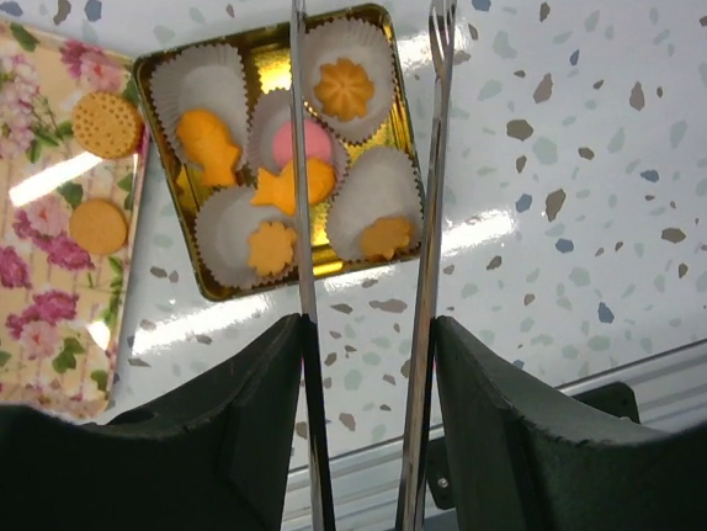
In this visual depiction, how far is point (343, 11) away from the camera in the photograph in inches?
12.57

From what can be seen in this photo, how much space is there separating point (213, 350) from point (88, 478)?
38.9 centimetres

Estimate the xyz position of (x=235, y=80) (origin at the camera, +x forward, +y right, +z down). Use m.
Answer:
(0.348, -0.083, -0.131)

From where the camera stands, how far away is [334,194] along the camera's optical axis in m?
0.357

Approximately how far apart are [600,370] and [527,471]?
415 millimetres

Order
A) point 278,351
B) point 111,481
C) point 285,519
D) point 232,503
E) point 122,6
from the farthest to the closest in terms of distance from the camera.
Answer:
point 285,519 → point 122,6 → point 278,351 → point 232,503 → point 111,481

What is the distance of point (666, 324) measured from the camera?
41.2 centimetres

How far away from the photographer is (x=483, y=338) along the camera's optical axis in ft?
1.358

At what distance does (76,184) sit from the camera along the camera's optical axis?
1.236ft

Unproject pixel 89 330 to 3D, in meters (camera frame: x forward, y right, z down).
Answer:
(0.408, -0.219, 0.054)

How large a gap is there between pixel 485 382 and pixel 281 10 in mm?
340

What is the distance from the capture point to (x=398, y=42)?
35.5 cm

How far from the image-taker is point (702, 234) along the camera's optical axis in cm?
39.2

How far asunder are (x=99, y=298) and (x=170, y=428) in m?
0.383

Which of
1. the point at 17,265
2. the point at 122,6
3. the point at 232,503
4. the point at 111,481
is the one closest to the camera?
the point at 111,481

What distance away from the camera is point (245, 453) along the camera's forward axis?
0.271 feet

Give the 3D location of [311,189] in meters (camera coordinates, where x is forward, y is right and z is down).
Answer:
(0.347, -0.030, -0.054)

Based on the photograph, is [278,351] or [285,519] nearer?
[278,351]

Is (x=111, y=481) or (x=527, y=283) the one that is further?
(x=527, y=283)

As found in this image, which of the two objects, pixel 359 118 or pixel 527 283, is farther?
pixel 527 283

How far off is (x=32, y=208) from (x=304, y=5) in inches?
10.15

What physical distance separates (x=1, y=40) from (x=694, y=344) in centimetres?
60.4

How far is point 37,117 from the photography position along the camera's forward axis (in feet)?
1.198
